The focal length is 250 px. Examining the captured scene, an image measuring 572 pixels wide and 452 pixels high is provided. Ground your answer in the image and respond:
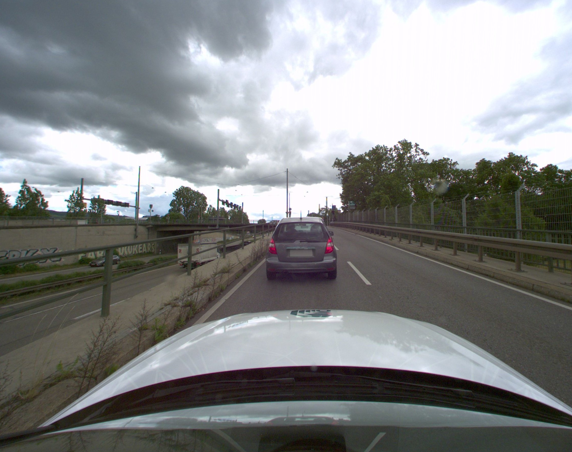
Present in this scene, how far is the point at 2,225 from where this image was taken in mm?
36846

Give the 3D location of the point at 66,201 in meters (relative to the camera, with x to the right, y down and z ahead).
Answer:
(-42.42, -4.83, 52.32)

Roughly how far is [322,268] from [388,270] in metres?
2.49

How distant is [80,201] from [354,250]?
6145 cm

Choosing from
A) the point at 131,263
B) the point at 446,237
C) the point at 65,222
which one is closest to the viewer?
the point at 446,237

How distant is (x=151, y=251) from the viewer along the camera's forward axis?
5816cm

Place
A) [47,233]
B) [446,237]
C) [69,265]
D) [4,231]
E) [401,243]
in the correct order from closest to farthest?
1. [446,237]
2. [401,243]
3. [4,231]
4. [47,233]
5. [69,265]

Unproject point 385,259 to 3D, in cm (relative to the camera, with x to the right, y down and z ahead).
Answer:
(366, 122, 873)

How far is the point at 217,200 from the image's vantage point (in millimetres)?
56868

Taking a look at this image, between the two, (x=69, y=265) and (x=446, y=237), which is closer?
(x=446, y=237)

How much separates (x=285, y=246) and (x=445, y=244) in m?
8.07

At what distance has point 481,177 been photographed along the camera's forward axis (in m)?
53.8

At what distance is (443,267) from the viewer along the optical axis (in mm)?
7205

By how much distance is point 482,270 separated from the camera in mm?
6187

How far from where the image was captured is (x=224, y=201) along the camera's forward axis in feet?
199

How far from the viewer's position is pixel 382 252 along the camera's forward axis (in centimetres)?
1040

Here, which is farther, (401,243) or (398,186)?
(398,186)

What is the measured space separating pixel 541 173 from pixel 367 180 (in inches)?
1592

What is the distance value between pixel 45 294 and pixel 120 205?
2459 inches

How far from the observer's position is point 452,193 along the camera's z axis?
167 ft

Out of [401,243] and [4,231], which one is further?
[4,231]

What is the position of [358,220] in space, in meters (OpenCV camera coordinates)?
(8.58, -0.63, 28.04)

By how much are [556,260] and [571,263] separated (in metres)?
1.17
